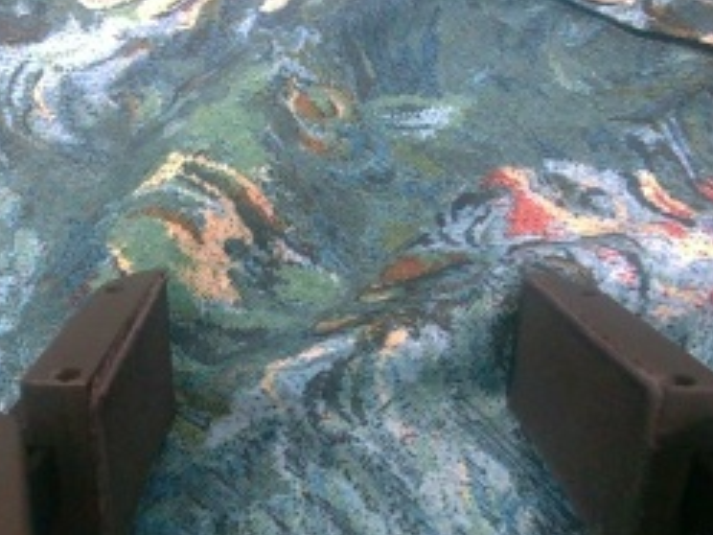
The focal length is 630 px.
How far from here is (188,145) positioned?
128 mm

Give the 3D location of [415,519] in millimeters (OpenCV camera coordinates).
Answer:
(9, 39, 98)

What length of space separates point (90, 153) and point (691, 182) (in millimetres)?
128

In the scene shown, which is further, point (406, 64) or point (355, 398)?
point (406, 64)

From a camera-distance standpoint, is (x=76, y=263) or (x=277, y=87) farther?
(x=277, y=87)

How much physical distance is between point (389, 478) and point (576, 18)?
12.6cm

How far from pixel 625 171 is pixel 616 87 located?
0.03m

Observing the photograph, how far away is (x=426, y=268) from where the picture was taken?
12.2cm

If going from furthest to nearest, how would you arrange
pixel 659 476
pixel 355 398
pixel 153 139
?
pixel 153 139 → pixel 355 398 → pixel 659 476

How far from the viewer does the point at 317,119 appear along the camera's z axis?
0.456 feet

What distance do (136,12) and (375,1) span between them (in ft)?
0.20

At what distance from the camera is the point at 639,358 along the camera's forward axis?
7.5cm

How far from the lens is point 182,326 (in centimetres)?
9.7

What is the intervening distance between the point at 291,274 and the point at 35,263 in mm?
50

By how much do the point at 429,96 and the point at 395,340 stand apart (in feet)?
0.21

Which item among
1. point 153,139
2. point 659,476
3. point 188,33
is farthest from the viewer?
point 188,33

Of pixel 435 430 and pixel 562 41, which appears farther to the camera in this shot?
pixel 562 41

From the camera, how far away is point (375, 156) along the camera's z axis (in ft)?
0.45

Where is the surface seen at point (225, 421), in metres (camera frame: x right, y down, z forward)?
(-0.019, 0.022, 0.087)

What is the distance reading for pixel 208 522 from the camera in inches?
3.48

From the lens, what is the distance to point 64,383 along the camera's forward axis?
0.06 m

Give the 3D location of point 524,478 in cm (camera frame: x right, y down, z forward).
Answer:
(2.3, 3.0, 8.9)

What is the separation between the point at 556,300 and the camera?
0.09 m
